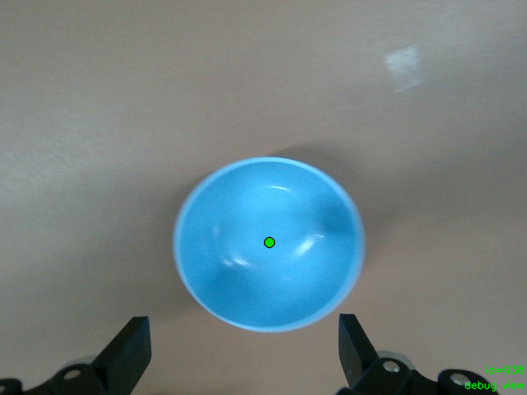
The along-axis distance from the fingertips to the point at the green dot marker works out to 111 millimeters.
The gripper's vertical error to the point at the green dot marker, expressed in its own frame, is 17 millimeters up.
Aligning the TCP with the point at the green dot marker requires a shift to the right.
